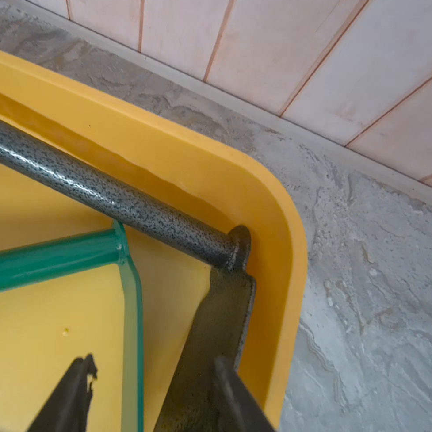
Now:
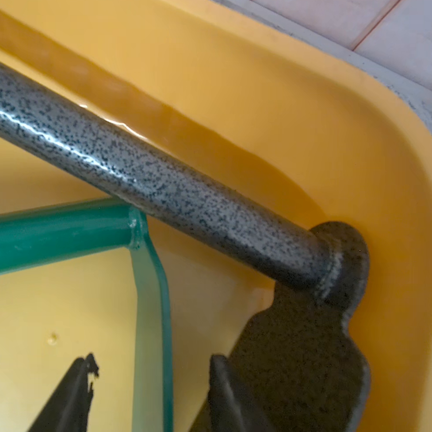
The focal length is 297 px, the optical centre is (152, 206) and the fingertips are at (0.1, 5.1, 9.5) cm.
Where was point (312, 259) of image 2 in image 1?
[225, 248]
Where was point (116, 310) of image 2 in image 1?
[109, 309]
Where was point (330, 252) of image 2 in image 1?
[234, 243]
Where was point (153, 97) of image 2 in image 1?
[133, 164]
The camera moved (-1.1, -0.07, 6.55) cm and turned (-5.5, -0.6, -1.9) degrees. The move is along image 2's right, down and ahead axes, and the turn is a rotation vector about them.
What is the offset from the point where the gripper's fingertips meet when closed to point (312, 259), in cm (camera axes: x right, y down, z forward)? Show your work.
In image 1: (225, 248)
Lens distortion: small
Corrected for the turn = (225, 248) rotated by (5.5, 0.6, 1.9) degrees = (227, 222)
Disparity in x = 227 - 312 = -85 px
Pixels from centre = 227 - 152 = 75 px
Depth = (focal length · move right - pixels from centre · move ahead) / disparity = (297 · (-1.1) - 75 · 6.55) / (-85) = (-326.7 - 491.25) / (-85) = -817.95 / (-85) = 9.6 cm
Right of the camera = (x - centre x) · depth / focal length = (312 - 152) · 9.6 / 297 = 5.2 cm
Down from the camera = (y - centre y) · depth / focal length = (259 - 206) · 9.6 / 297 = 1.7 cm
Offset = (right, down, depth) - fingertips = (5.2, 1.7, 9.6) - (0.1, 5.1, 9.5) = (5.1, -3.4, 0.1) cm
Would the fingertips close on that exact spot? no
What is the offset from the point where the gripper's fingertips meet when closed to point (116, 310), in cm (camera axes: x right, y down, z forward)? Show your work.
In image 1: (109, 309)
Lens distortion: small, but non-square pixels can throw off triangulation
Depth ≈ 14.3 cm
Right of the camera ≈ -1.7 cm
Down from the camera ≈ 4.7 cm
Offset = (right, down, depth) - fingertips = (-1.7, 4.7, 14.3) - (0.1, 5.1, 9.5) = (-1.8, -0.4, 4.8) cm
Would the fingertips close on that exact spot? no
